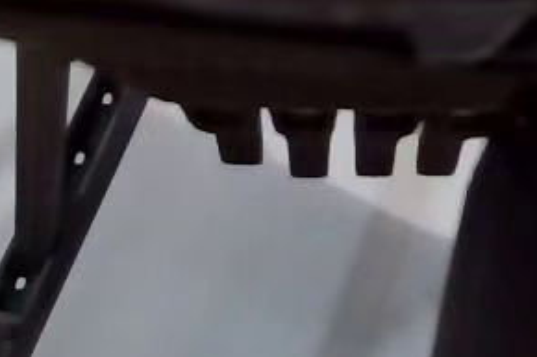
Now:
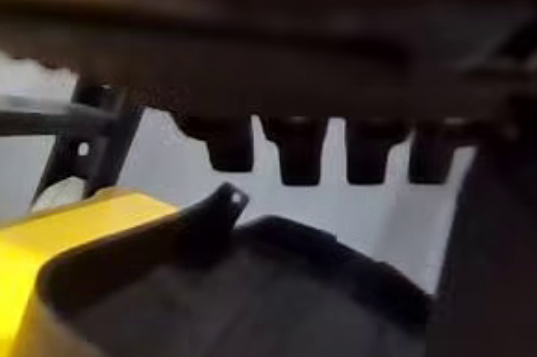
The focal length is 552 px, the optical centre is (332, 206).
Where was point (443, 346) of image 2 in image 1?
on the gripper
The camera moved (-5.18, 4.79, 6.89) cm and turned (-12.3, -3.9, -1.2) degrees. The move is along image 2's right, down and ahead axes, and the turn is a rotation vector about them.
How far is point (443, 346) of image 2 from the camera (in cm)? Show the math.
Same point in image 1: it moves with the camera, so can't triangulate
Estimated depth ~ 6.8 cm
